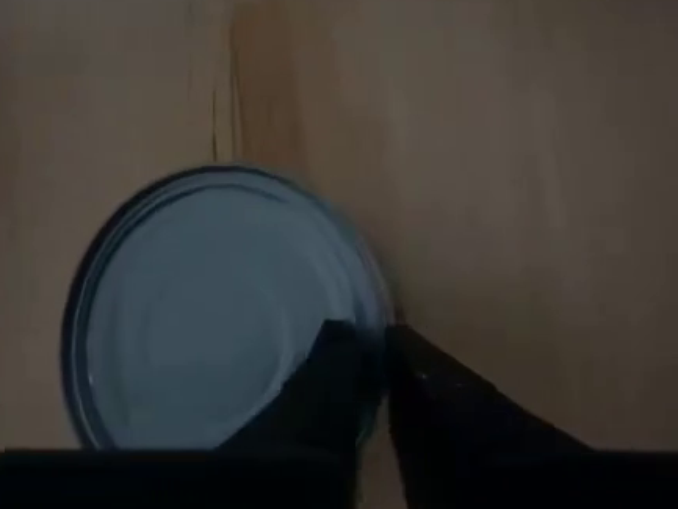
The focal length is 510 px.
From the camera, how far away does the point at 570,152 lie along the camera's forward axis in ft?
0.41

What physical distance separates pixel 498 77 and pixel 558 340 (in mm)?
68

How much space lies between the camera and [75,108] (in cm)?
17.3

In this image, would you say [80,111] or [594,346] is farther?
[80,111]

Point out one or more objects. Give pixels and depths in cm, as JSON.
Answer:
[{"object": "mid-table blue-lid tin", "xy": [224, 309], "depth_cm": 12.0}]

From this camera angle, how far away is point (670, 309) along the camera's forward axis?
11.3 cm

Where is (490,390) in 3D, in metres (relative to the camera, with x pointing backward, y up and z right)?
(-0.075, -0.020, 0.023)

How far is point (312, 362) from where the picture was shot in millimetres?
84

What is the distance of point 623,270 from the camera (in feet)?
0.39

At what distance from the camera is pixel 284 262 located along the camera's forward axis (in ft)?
0.39

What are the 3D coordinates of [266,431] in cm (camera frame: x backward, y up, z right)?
(-6.2, -2.2, -0.9)

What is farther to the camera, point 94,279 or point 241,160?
point 241,160

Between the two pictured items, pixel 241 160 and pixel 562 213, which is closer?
pixel 562 213

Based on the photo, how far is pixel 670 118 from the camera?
11.8cm

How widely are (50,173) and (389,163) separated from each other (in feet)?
0.39

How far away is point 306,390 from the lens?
0.07 m

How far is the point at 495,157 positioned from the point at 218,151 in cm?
8.0

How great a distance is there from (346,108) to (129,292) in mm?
76
